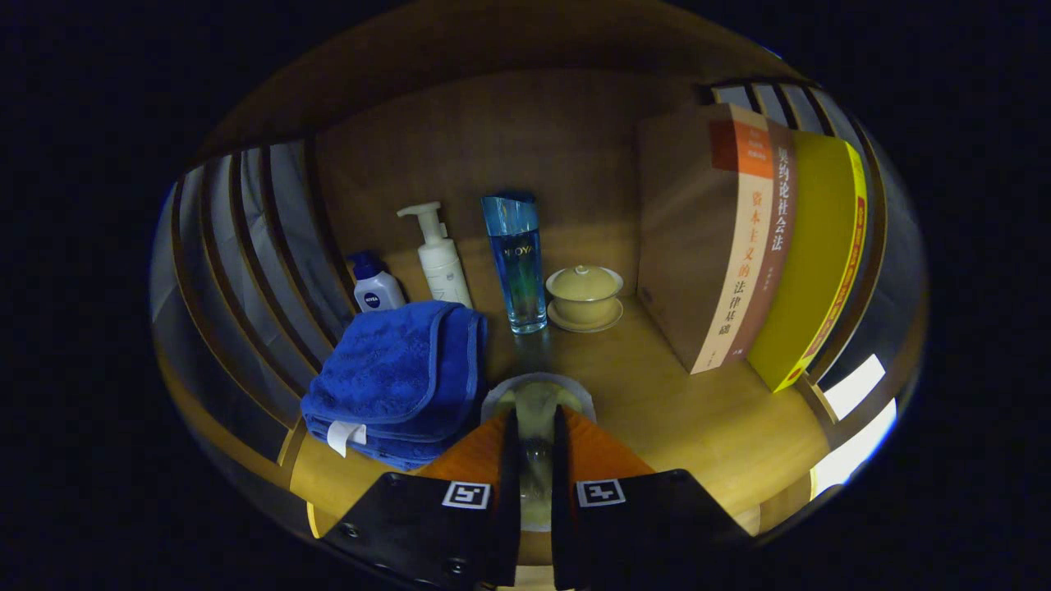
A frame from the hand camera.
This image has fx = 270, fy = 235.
For the blue cloth at pixel (399, 384) and the lotion pump at pixel (443, 272), which is farther from the camera? Format: JSON Answer: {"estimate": "lotion pump"}
What's the actual width across the blue bottle? I need it in inches. Format: JSON Answer: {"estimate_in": 1.9}
How far is the blue bottle from me, looking through this camera? I need it in inches. Format: JSON Answer: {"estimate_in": 9.6}
Say how far the blue bottle at pixel (509, 208) is from the lotion pump at pixel (443, 272). I need it in inches. Format: JSON Answer: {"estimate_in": 4.8}
